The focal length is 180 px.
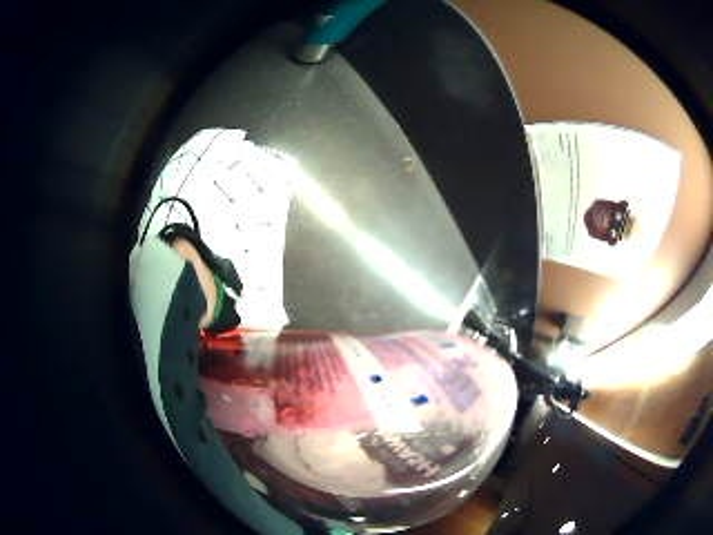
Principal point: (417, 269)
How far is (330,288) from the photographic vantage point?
27.5 centimetres

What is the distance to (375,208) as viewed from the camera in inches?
11.68

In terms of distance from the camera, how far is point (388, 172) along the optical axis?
297 millimetres
